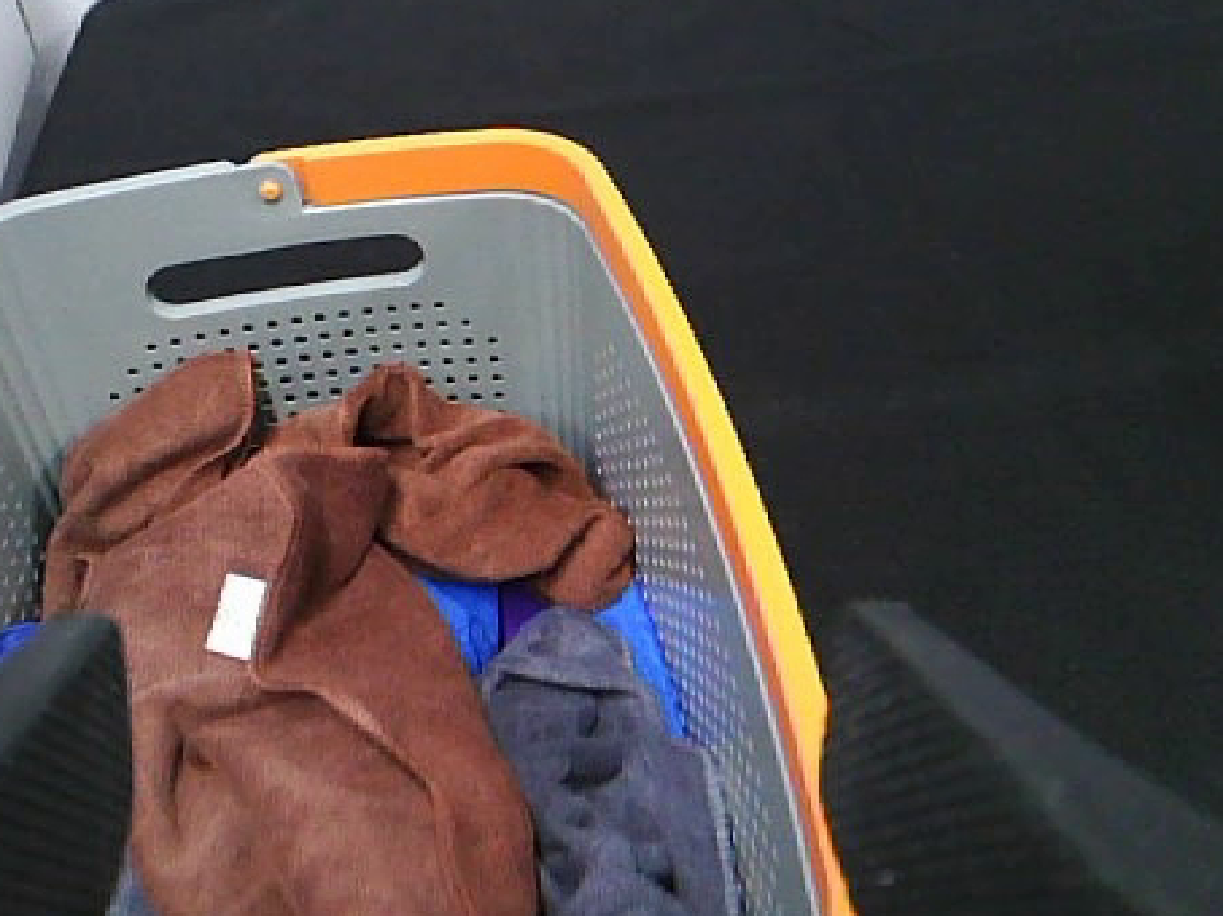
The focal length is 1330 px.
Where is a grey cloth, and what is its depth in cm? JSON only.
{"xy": [629, 847], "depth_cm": 39.2}
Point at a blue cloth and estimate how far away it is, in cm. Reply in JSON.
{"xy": [464, 620], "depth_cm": 50.5}
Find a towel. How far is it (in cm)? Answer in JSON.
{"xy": [319, 739], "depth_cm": 41.4}
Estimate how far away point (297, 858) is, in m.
0.365
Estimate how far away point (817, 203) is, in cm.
80.1
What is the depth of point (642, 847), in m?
0.401
